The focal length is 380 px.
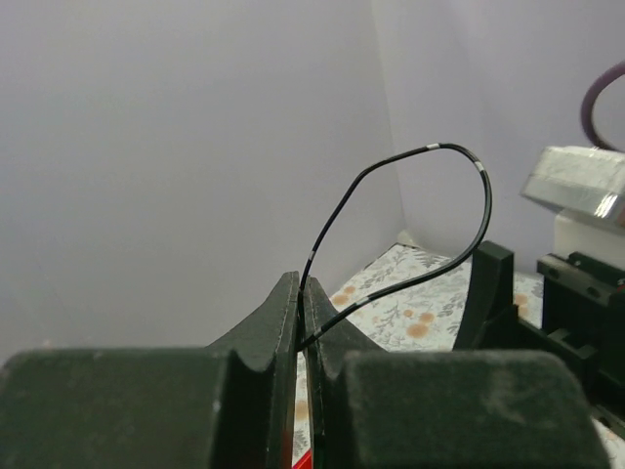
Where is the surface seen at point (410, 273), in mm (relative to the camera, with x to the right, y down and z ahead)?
(247, 82, 894)

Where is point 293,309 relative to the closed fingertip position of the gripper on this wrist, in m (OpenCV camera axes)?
(-0.002, 0.001, -0.045)

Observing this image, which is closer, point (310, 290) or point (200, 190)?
point (310, 290)

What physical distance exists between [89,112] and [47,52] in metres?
0.082

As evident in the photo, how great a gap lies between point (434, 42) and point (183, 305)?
0.704m

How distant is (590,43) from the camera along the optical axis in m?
0.575

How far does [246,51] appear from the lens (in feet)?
2.161

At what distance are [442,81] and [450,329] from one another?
1.639 ft

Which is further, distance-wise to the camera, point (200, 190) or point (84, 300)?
point (200, 190)

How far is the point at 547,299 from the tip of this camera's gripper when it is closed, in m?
0.150

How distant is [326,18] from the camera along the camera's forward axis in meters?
0.755

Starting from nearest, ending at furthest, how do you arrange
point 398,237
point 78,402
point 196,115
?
point 78,402 → point 196,115 → point 398,237

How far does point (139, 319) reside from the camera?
626mm

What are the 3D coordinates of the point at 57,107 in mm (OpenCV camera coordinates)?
(-327, -172, 500)

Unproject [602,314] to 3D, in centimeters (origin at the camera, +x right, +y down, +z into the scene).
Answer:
(14.1, 3.6, 18.0)

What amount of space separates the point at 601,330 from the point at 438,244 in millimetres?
832

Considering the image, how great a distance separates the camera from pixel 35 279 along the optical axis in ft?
1.711

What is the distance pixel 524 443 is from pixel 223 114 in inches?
26.93

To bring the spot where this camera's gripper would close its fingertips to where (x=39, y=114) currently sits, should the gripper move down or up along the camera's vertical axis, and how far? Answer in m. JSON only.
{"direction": "up", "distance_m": 0.177}

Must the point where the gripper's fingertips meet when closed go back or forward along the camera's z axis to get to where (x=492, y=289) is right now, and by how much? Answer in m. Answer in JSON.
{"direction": "forward", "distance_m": 0.058}

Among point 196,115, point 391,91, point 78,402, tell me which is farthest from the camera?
point 391,91

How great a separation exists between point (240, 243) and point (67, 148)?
320 mm

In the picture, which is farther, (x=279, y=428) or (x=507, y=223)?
(x=507, y=223)

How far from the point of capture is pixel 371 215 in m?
0.962

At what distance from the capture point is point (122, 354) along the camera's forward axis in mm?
33

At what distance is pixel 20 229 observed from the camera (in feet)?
1.641

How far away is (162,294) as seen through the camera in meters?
0.644
